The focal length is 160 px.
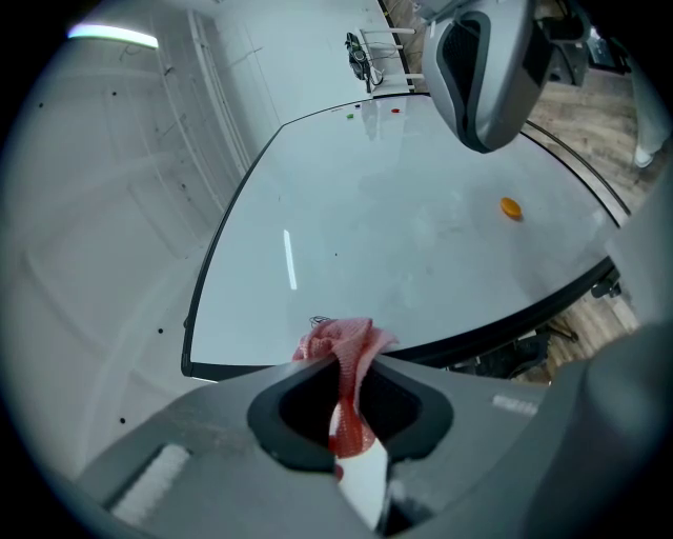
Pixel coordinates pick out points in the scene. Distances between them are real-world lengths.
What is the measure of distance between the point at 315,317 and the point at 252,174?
44.5 centimetres

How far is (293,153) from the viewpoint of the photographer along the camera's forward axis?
36.3 centimetres

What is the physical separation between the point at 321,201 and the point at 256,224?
0.115m

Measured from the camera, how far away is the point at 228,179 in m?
2.041

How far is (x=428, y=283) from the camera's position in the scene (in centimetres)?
13.1

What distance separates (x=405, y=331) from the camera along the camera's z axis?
12.0cm

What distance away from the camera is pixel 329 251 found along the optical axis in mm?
176

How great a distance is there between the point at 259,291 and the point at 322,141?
1.410ft

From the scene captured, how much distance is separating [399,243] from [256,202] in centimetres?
27.7

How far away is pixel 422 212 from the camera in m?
0.170

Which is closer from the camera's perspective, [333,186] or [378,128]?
[333,186]

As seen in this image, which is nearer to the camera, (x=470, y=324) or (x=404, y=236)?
(x=470, y=324)

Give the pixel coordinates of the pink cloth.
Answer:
[340,346]

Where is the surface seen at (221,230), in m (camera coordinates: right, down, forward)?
(-0.229, -0.087, 0.264)

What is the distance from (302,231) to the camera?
202 mm

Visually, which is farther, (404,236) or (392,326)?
(404,236)

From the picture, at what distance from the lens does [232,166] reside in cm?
194.4

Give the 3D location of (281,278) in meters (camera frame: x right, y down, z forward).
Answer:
(-0.066, 0.004, 0.176)
